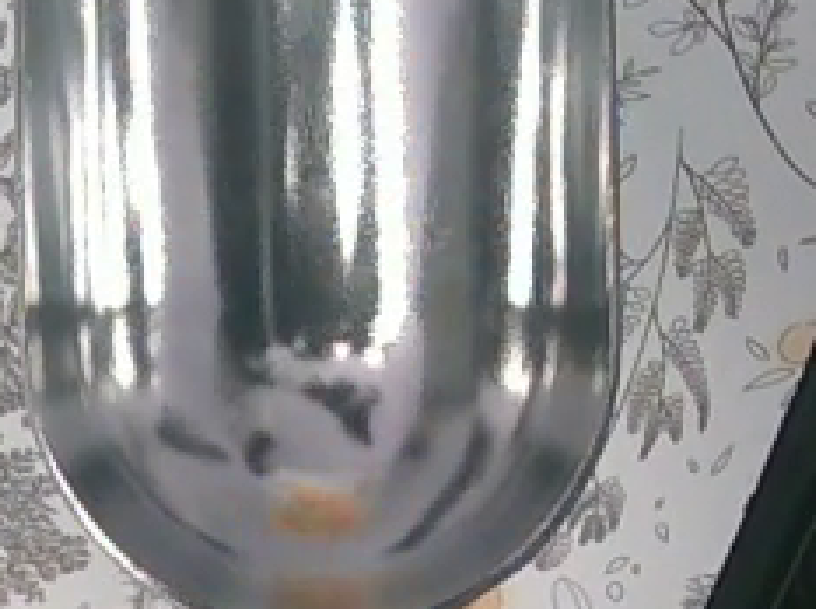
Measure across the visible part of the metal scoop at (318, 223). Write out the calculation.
True span ≈ 5.7 cm
Edges: (26, 223), (614, 223)
Apparent span = 614 - 26 = 588 px
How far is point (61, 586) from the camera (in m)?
0.34
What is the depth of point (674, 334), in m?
0.27
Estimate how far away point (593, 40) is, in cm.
12.8
